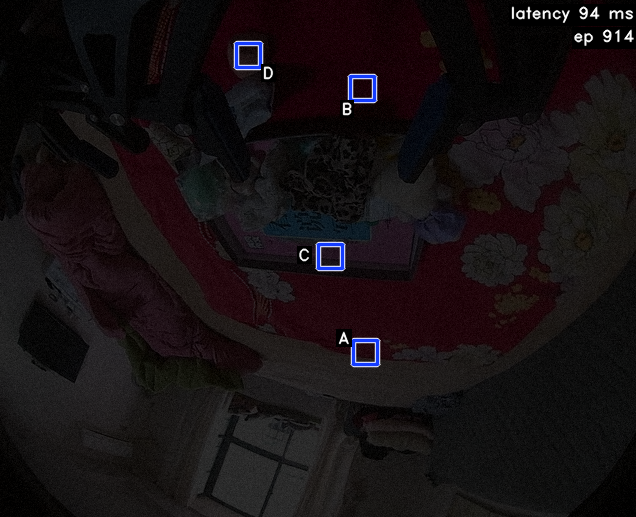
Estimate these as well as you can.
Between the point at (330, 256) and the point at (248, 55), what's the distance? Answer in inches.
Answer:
11.9 inches.
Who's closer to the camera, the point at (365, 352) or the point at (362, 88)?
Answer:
The point at (362, 88).
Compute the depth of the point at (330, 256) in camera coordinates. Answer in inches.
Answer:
15.2 inches.
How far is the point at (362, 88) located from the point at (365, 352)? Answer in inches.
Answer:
23.2 inches.
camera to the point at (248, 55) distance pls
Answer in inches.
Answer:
6.5 inches.
